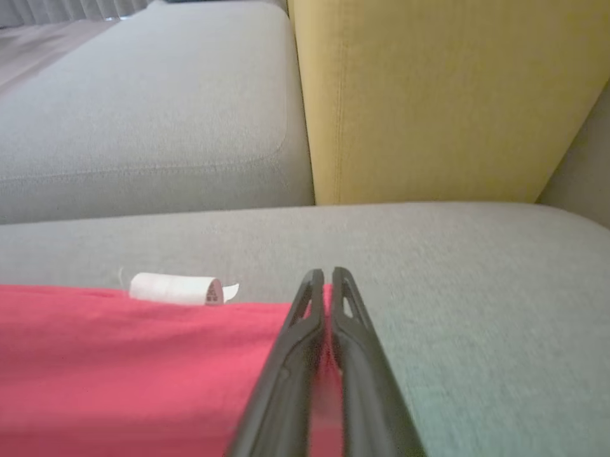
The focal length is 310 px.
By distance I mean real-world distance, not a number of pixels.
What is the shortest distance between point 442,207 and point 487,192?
5.08 inches

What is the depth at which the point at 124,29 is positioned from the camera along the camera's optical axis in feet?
2.847

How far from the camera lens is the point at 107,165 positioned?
41.2cm

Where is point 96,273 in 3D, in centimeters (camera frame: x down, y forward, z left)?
(3.2, 22.3, 14.5)

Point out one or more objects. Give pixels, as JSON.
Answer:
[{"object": "small white roll", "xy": [174, 288]}]

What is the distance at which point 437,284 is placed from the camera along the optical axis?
0.205 meters

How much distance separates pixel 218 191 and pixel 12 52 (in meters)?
2.894

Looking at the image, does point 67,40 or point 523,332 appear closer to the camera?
point 523,332

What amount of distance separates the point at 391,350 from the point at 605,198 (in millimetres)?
352

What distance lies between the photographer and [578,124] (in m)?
0.331

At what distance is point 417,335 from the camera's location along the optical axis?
0.174 m

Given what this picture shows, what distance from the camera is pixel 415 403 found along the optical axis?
0.475ft

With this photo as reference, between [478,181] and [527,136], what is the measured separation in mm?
66

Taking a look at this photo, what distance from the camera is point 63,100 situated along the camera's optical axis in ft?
1.623

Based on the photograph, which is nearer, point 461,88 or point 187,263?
point 187,263

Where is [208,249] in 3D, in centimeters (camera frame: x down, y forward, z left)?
(1.6, 24.2, 7.3)

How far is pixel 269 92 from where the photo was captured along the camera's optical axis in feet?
1.816

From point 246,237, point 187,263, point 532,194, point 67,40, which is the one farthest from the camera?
point 67,40
